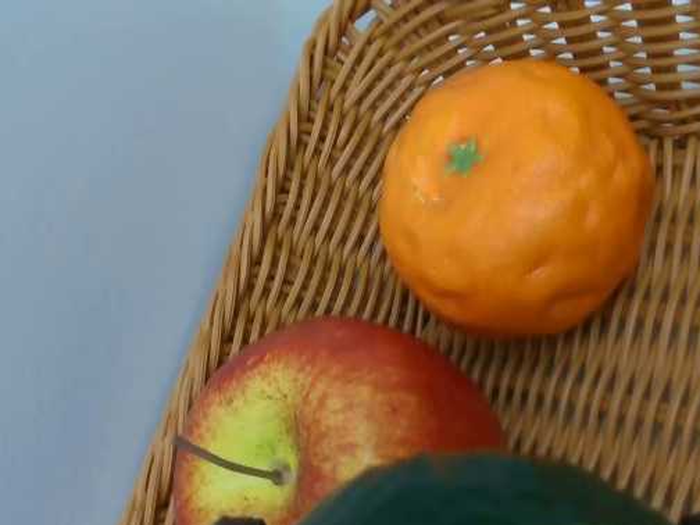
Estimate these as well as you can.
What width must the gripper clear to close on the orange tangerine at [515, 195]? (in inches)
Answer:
2.5 in
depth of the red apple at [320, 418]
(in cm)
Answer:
17.0 cm
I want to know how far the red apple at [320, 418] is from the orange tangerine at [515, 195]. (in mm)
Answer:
63 mm
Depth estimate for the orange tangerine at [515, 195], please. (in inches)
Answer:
7.1 in
